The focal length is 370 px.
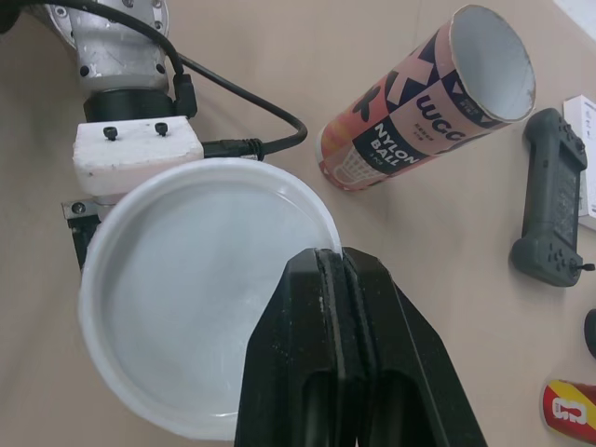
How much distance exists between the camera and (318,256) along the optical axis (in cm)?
8.8

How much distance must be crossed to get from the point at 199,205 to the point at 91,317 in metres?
0.037

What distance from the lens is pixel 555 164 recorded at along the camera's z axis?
42.9cm

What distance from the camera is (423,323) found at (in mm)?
67

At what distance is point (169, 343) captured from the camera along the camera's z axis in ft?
0.318

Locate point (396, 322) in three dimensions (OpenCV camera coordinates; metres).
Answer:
(0.017, 0.017, 0.064)

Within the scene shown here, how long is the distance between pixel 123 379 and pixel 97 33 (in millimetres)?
181

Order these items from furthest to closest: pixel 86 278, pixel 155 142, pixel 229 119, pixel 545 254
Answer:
pixel 545 254 > pixel 229 119 > pixel 155 142 > pixel 86 278

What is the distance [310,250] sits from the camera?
0.090 m

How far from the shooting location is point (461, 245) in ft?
1.230

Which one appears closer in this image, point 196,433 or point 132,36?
point 196,433

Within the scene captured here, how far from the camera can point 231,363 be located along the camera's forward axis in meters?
0.100

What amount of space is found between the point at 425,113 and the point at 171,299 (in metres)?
0.178

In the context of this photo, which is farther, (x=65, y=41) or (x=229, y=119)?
(x=229, y=119)

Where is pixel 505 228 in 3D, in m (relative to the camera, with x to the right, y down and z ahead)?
(0.233, 0.003, 0.411)

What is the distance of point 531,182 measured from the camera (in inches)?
17.16

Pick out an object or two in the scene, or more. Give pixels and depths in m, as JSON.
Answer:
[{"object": "lid", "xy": [200, 297], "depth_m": 0.101}]

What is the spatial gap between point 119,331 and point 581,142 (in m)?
0.554
